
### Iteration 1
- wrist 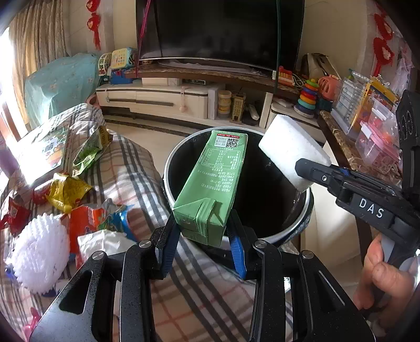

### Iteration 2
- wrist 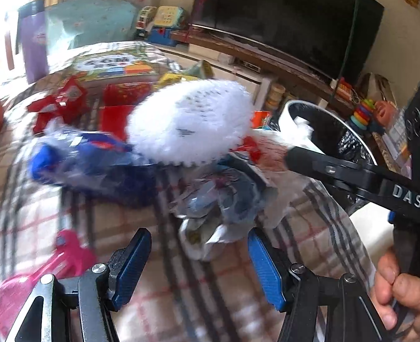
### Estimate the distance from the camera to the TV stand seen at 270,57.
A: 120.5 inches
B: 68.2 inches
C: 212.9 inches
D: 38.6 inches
D

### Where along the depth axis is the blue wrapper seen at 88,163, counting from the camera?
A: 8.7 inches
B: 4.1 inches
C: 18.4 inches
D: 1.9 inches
B

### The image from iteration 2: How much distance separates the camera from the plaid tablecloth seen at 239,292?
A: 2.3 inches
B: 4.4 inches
B

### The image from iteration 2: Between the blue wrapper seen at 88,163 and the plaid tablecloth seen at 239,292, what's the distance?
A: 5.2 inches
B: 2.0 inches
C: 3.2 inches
A

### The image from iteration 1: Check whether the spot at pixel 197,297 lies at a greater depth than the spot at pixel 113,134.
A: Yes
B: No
B

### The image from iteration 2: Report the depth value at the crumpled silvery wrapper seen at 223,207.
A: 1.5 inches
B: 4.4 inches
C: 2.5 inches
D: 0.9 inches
B

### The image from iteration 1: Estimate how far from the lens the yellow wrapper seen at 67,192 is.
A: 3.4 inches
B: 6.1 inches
B

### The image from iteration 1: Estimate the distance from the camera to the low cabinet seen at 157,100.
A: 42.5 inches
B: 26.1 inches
A

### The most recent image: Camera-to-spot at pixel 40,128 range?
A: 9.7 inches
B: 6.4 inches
B

